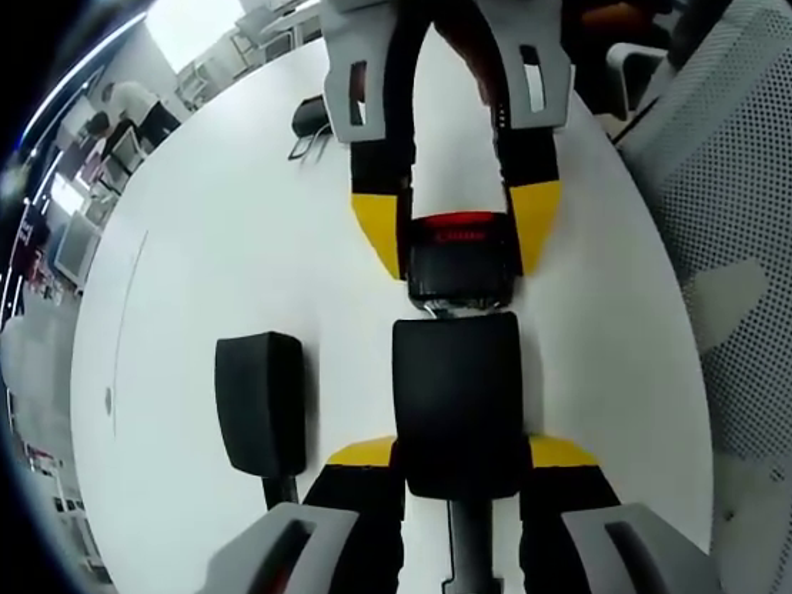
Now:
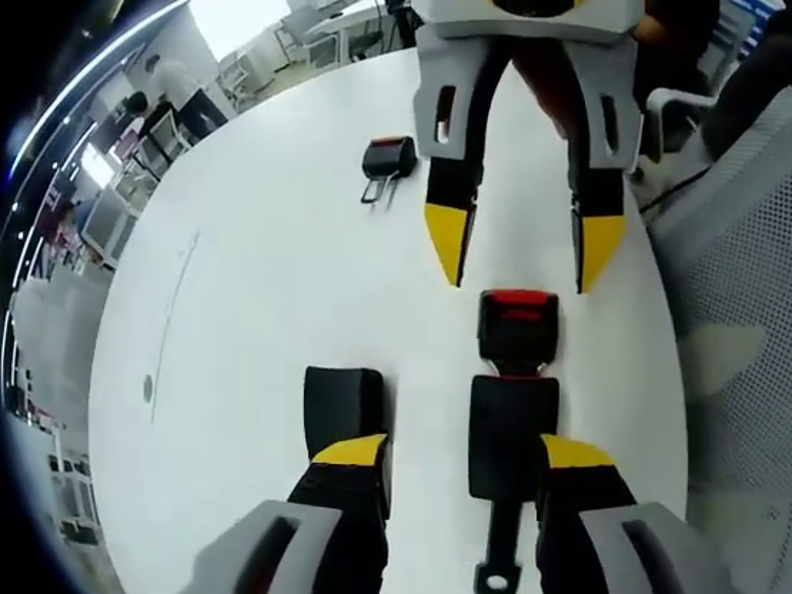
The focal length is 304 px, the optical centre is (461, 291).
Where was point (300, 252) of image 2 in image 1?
[230, 224]
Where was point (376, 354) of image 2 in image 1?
[299, 319]
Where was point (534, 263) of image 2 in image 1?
[477, 189]
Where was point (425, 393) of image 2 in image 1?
[352, 357]
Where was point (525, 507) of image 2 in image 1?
[497, 506]
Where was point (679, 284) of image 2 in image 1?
[661, 200]
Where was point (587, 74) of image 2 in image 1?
moved
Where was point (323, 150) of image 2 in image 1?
[260, 127]
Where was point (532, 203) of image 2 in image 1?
[473, 132]
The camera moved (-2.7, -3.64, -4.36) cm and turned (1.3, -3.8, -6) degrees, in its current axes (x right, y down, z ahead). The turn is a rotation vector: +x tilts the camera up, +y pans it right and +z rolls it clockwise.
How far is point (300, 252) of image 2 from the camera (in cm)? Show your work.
In image 1: (230, 224)
Lens distortion: too large to triangulate
Depth by eye: about 26.8 cm
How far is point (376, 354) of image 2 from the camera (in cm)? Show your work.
In image 1: (299, 319)
Lens distortion: too large to triangulate
Depth by eye: about 21.3 cm
